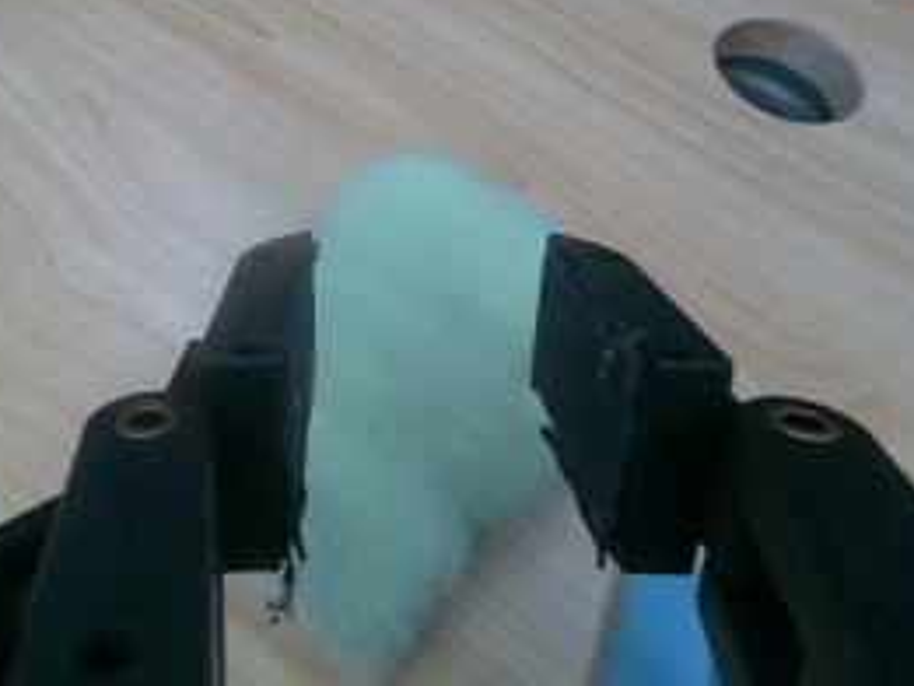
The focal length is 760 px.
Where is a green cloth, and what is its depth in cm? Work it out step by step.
Location: (428, 453)
Endpoints: (419, 627), (449, 163)
Size in pixels = √((449 - 419)² + (627 - 163)²) = 465 px
True size ≈ 10.9 cm
Depth = focal length × true size / size in pixels = 760 × 10.9 / 465 = 17.8 cm
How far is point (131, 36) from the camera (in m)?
0.247
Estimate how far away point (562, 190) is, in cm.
22.3
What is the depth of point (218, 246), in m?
0.207
